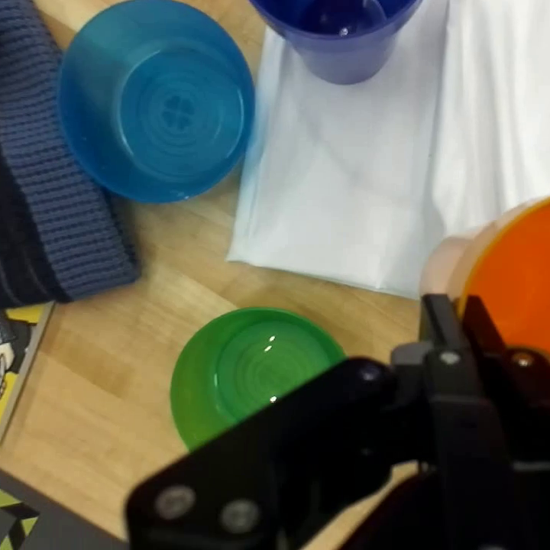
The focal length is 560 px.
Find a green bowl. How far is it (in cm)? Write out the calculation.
Position in the image: (258, 350)
Edge pixels: (171, 404), (309, 321)
Apparent span = sqrt((309 - 171)**2 + (404 - 321)**2) = 161 px
Physical span ~ 10.3 cm
Depth = focal length * physical span / apparent span = 560 * 10.3 / 161 = 35.8 cm
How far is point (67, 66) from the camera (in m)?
0.336
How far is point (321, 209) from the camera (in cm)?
38.1
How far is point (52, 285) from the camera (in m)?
0.363
